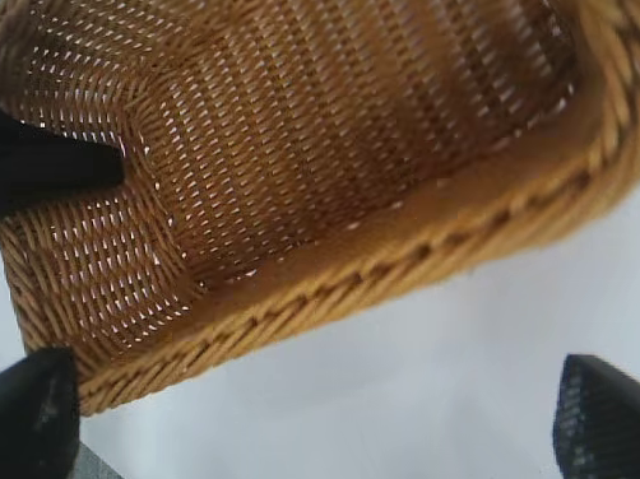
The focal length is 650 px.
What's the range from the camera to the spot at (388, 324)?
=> The depth is 0.351 meters.
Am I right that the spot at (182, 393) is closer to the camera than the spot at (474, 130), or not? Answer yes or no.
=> no
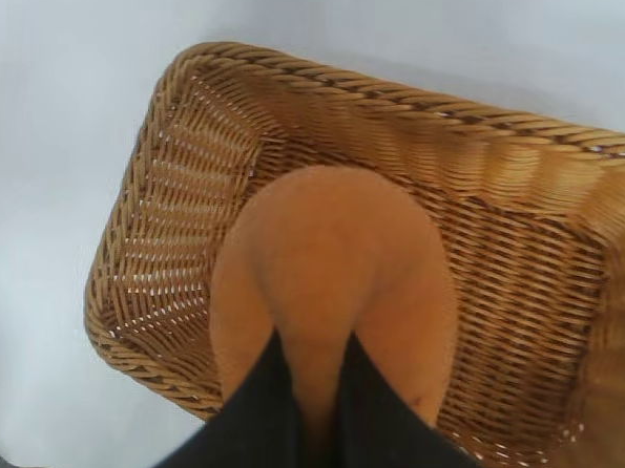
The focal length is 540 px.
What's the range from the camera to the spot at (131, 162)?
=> The depth is 0.306 meters.
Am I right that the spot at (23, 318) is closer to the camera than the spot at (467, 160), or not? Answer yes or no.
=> no
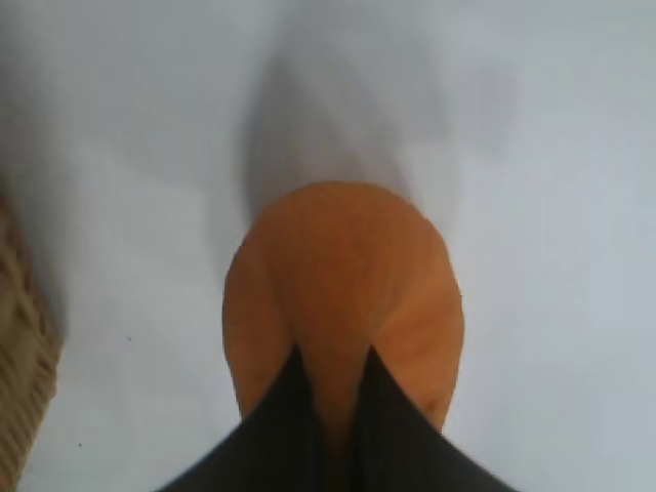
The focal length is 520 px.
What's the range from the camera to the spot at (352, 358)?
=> The depth is 0.102 meters.
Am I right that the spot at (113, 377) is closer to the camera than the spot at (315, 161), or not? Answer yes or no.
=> no
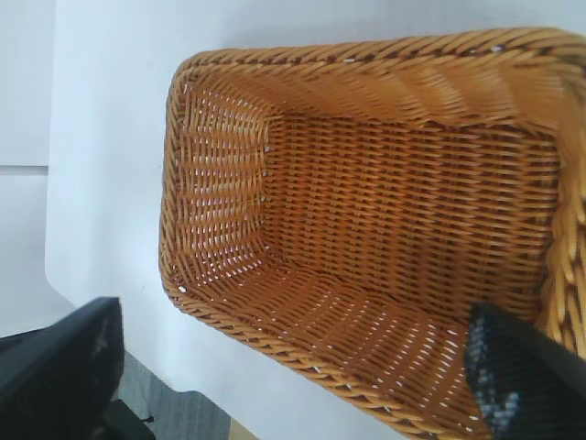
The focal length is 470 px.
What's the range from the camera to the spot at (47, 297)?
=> The depth is 0.790 meters.
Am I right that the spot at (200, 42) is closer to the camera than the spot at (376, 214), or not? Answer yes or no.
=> no
